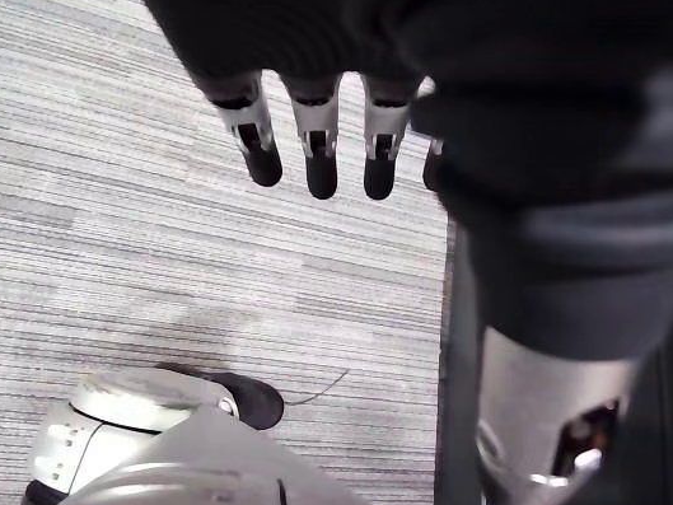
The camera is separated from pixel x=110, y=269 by 55 cm.
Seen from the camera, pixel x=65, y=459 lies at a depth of 21 cm.
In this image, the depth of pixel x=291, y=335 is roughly 57 cm.
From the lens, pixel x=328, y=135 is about 17 cm away.
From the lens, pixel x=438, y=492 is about 55 cm away.
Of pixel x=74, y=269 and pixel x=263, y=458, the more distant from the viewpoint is pixel x=74, y=269.
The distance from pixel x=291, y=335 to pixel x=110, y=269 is 26 cm.
